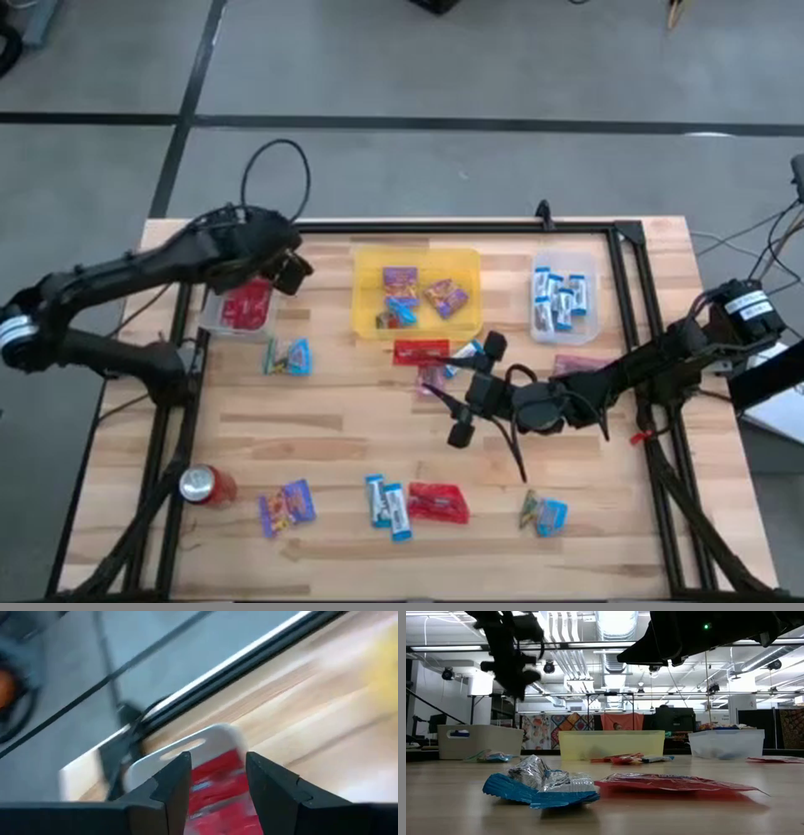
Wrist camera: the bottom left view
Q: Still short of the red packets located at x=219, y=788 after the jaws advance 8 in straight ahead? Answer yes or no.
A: no
